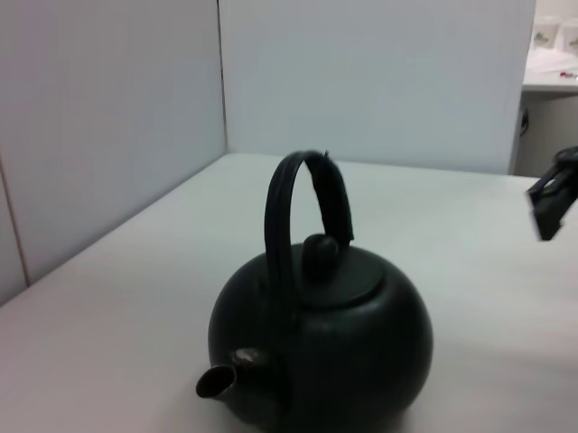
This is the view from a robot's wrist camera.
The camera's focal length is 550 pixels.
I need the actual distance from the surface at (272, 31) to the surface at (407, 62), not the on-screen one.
18.4 cm
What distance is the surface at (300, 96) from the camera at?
76.7 cm
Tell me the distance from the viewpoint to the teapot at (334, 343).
28.4 cm
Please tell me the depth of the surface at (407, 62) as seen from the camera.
70.4 cm
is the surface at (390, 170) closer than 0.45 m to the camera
nope
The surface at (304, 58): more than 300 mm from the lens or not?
yep
